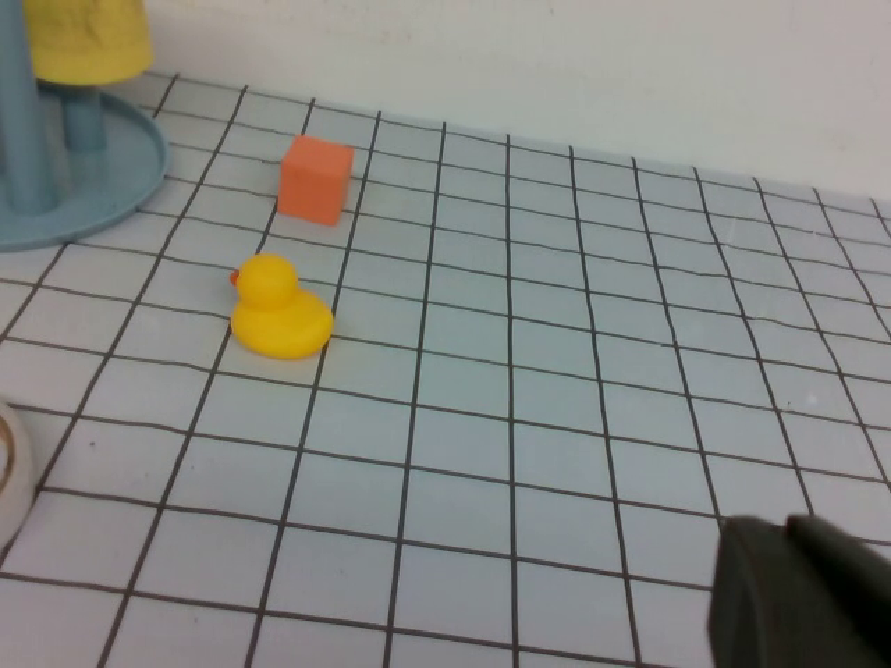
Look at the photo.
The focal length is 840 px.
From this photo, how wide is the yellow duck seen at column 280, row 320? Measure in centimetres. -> It's about 5.1 centimetres across.
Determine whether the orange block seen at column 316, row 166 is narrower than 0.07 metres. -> Yes.
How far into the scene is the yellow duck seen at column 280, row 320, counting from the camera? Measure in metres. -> It's 0.391 metres away.
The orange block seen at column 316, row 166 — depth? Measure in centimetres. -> I'd estimate 46.7 centimetres.
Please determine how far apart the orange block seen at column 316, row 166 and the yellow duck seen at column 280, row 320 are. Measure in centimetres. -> Around 11.7 centimetres, point to point.
